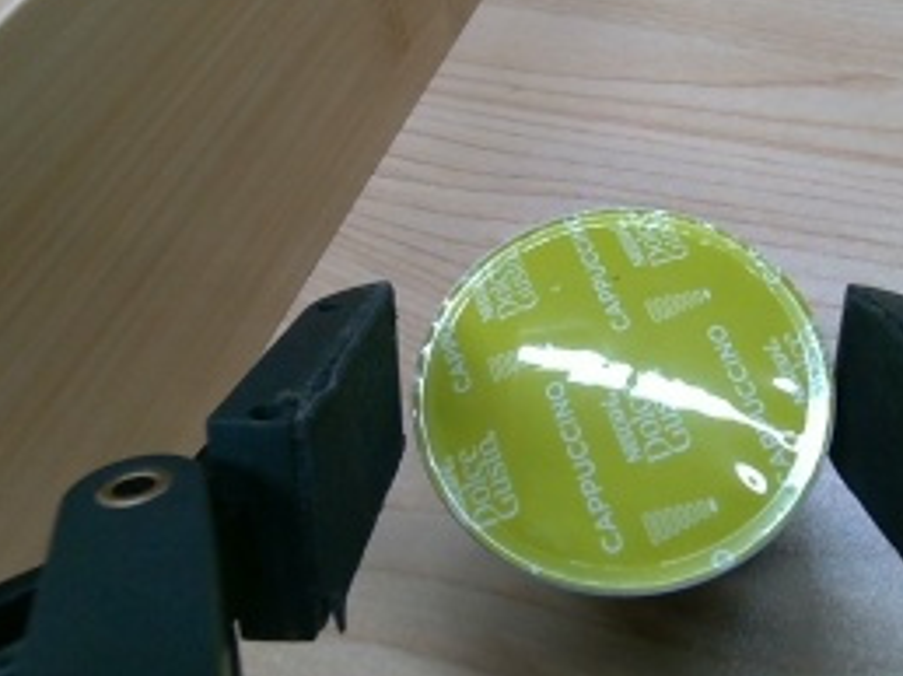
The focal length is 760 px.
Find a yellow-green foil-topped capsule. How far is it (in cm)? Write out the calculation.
Position in the image: (621, 401)
Edges: (442, 310), (802, 490)
Span in pixels = sqrt((802 - 442)**2 + (490 - 310)**2) = 402 px
Physical span ~ 4.8 cm
Distance = focal length * physical span / span in pixels = 760 * 4.8 / 402 = 9.1 cm
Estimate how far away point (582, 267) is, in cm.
10.5
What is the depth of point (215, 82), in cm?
11.8
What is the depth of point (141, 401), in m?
0.122
